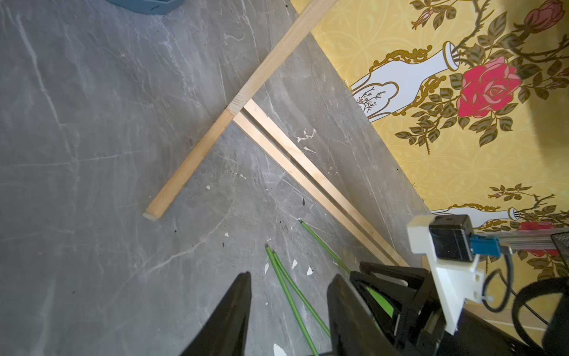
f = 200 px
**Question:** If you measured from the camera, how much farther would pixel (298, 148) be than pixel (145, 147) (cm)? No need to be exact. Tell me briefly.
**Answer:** Something like 14 centimetres.

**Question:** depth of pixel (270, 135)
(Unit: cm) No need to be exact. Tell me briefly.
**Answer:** I'd say 28 centimetres.

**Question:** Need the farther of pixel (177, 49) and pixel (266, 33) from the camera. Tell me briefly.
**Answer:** Pixel (266, 33) is deeper.

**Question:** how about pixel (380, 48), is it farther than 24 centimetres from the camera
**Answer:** Yes

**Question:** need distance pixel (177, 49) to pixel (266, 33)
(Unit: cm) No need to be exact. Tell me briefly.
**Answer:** My estimate is 17 centimetres.

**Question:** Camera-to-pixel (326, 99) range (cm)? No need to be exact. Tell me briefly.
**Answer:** Close to 42 centimetres.

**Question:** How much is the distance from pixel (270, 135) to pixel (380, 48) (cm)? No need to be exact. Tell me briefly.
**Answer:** My estimate is 37 centimetres.

